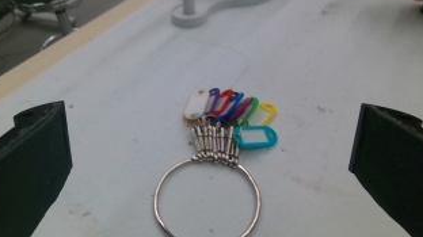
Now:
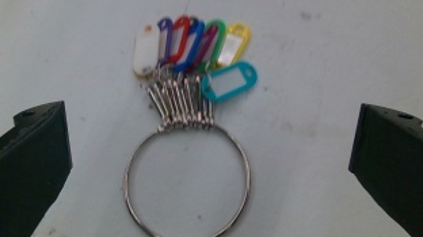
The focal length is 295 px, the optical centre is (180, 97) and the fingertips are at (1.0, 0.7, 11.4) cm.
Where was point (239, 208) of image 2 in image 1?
[246, 230]
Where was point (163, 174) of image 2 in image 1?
[189, 191]
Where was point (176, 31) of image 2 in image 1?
[221, 98]
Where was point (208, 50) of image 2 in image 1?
[242, 114]
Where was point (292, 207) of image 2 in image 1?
out of view
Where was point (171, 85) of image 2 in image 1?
[210, 129]
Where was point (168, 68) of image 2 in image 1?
[210, 119]
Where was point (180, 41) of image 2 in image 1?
[223, 103]
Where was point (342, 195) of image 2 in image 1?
out of view
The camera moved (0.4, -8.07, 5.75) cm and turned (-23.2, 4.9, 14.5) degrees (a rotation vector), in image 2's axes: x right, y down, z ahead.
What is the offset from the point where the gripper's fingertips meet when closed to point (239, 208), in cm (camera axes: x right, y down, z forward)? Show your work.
Same point in image 1: (246, 230)
Lens distortion: small
Without the rotation = (246, 230) rotated by (23.2, -4.9, -14.5) degrees = (230, 87)
Disparity in y = 87 - 208 = -121 px
Pixels from centre = 87 - 97 = -10 px
Depth = (focal length * move down - pixels from centre * move ahead) / disparity = (295 * (-8.07) - (-10) * 5.75) / (-121) = (-2380.65 - (-57.5)) / (-121) = -2323.15 / (-121) = 19.2 cm
Right of the camera = (x - centre x) * depth / focal length = (239 - 180) * 19.2 / 295 = 3.8 cm
Down from the camera = (y - centre y) * depth / focal length = (208 - 97) * 19.2 / 295 = 7.2 cm
From the fingertips = (right, down, depth) - fingertips = (3.8, 7.2, 19.2) - (1.0, 0.7, 11.4) = (2.8, 6.5, 7.8) cm
Between the fingers? no
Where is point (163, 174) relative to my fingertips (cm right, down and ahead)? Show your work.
Same point in image 1: (189, 191)
Lens distortion: small
Without the rotation = (189, 191) rotated by (23.2, -4.9, -14.5) degrees = (171, 68)
Disparity in y = 68 - 174 = -106 px
Pixels from centre = 68 - 97 = -29 px
Depth = (focal length * move down - pixels from centre * move ahead) / disparity = (295 * (-8.07) - (-29) * 5.75) / (-106) = (-2380.65 - (-166.75)) / (-106) = -2213.9 / (-106) = 20.9 cm
Right of the camera = (x - centre x) * depth / focal length = (163 - 180) * 20.9 / 295 = -1.2 cm
Down from the camera = (y - centre y) * depth / focal length = (174 - 97) * 20.9 / 295 = 5.5 cm
From the fingertips = (right, down, depth) - fingertips = (-1.2, 5.5, 20.9) - (1.0, 0.7, 11.4) = (-2.2, 4.8, 9.5) cm
Between the fingers? no
